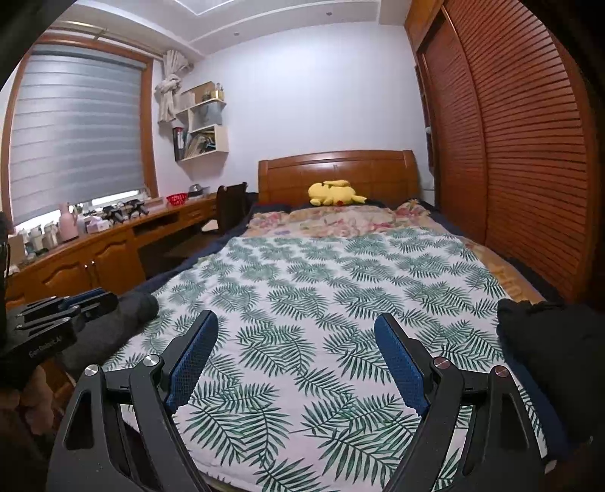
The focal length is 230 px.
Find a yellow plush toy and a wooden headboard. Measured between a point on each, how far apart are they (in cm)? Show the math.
Yellow plush toy: at (332, 192), depth ≈ 183.0 cm
Wooden headboard: at (385, 176), depth ≈ 188.0 cm
Difference in the image plane ≈ 51.9 cm
Depth difference = 188.0 - 183.0 = 5.0 cm
Distance = sqrt(difference in the image plane^2 + depth difference^2) = sqrt(51.9^2 + 5.0^2) = 52.1 cm
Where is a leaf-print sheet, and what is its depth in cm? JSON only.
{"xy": [297, 404], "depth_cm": 32.1}
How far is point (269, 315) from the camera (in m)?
0.61
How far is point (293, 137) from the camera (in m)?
2.05
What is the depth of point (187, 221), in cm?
180.0
